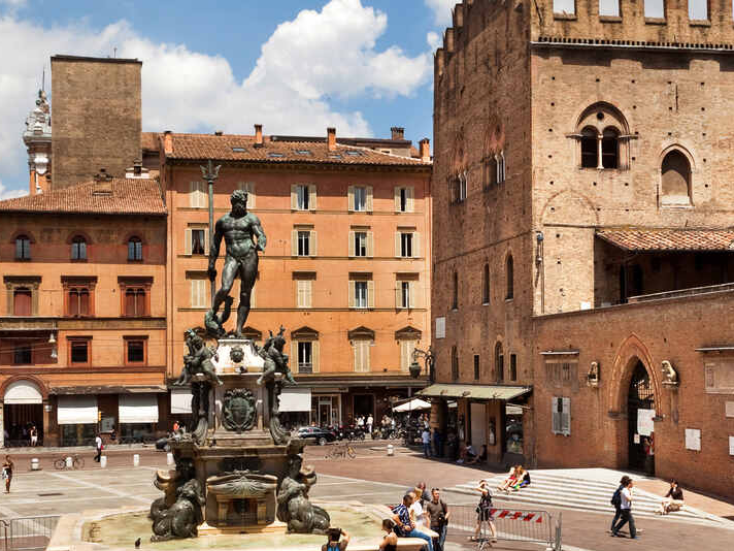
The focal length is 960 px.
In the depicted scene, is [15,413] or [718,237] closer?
[718,237]

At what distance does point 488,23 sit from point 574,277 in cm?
1161

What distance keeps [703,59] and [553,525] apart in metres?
21.1

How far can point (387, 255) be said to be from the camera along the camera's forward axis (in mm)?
57036

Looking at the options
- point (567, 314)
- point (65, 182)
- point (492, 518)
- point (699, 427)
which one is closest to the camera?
point (492, 518)

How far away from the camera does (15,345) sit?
169 feet

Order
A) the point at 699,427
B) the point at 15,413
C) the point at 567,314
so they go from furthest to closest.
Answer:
the point at 15,413 > the point at 567,314 > the point at 699,427

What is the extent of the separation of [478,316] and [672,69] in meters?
12.5

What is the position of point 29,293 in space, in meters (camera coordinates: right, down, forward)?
(-18.87, 1.01, 52.21)

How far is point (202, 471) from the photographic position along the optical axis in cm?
1602

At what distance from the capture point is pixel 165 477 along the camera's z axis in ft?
55.2

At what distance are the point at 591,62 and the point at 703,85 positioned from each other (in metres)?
4.22

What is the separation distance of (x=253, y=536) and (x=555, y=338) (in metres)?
22.1

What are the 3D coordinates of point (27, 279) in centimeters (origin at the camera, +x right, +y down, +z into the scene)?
(-1894, 20, 5208)

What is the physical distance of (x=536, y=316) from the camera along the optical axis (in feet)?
120

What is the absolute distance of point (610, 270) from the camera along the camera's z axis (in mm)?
36569

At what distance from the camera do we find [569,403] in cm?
3490

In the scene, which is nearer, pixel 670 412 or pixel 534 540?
pixel 534 540

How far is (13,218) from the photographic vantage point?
170ft

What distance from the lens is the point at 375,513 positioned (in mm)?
18604

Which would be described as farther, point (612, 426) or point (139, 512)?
point (612, 426)

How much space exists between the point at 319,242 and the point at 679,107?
78.8 ft

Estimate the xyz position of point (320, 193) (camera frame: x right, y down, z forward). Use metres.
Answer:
(-2.77, -4.77, 56.09)
